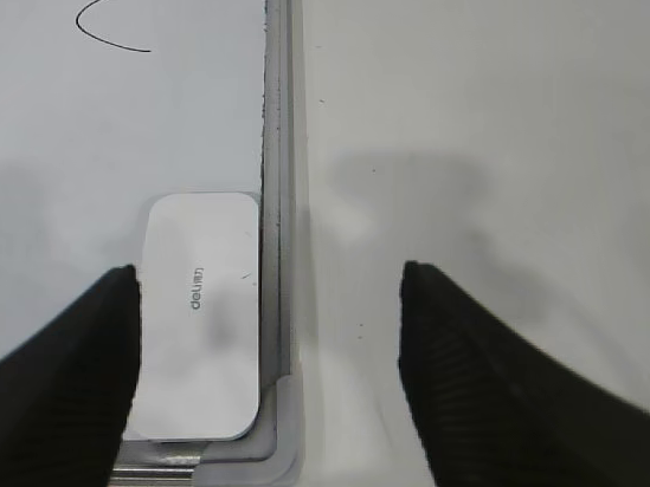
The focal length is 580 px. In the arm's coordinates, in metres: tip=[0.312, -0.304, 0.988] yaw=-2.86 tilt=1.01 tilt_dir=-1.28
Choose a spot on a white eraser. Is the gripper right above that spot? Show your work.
White eraser: at (198, 393)
Where the gripper would land: (268, 451)
Offset right in the image ≈ -0.032 m
Offset up in the image ≈ 0.023 m
Image right, in the arm's axes = (cos(yaw), sin(yaw)) = (cos(-2.86), sin(-2.86)) = (-0.961, -0.278)
Image up, in the arm's axes = (-sin(yaw), cos(yaw)) = (0.278, -0.961)
Move = offset right × image right + offset up × image up = -0.032 × (-0.961, -0.278) + 0.023 × (0.278, -0.961) = (0.037, -0.013) m
New position = tip + move = (0.312, -0.304) + (0.037, -0.013) = (0.349, -0.317) m
Length of the move = √(0.037² + (-0.013)²) = 0.039 m
Lined up (within 0.02 m)? 0.039 ≥ 0.02, so no
